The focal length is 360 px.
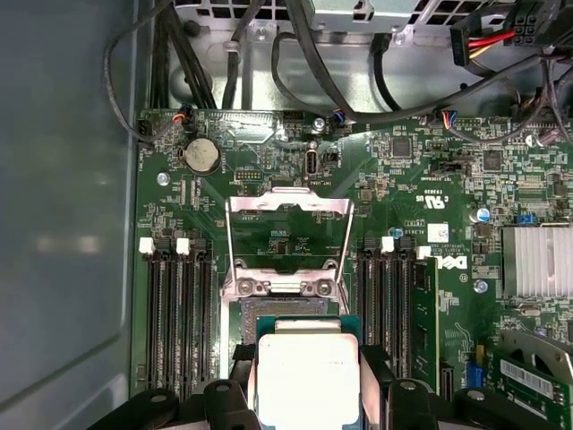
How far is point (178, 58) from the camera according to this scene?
231mm

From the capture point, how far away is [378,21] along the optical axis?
0.472ft

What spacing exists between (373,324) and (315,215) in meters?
0.074

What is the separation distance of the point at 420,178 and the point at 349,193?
1.80 inches

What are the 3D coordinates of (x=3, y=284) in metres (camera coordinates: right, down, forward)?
(-0.091, 0.021, 0.112)

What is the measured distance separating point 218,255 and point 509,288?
0.176m

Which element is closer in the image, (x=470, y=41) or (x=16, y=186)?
(x=16, y=186)

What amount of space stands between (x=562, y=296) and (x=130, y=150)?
10.98 inches

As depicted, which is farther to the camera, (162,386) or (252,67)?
(252,67)

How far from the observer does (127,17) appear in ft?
0.664

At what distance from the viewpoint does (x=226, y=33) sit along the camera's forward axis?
9.34 inches

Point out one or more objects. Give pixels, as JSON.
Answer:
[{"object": "cover", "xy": [286, 203]}]

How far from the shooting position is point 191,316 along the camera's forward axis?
208 millimetres

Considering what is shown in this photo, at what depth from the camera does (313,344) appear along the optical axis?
14.4 cm

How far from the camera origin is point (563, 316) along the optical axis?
8.56 inches

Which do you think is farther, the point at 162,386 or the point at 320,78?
the point at 162,386

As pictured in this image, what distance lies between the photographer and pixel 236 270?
0.679ft

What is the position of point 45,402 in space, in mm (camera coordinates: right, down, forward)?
(-93, 70, 135)
